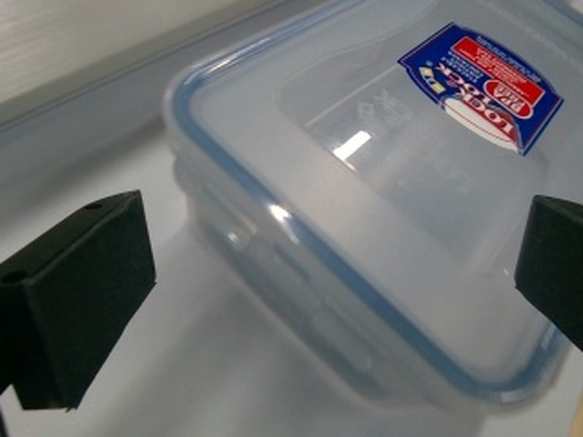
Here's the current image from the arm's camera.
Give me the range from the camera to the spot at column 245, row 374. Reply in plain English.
The depth of the spot at column 245, row 374 is 14.1 cm.
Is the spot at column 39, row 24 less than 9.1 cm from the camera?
nope
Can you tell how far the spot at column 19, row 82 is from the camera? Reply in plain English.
Along the camera's viewing axis, the spot at column 19, row 82 is 16.3 cm out.
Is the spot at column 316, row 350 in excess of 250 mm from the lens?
nope
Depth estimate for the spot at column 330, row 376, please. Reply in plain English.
The distance between the lens and the spot at column 330, row 376 is 14.6 cm.
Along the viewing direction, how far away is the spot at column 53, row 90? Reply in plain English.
In this image, the depth of the spot at column 53, row 90 is roughly 17.0 cm.
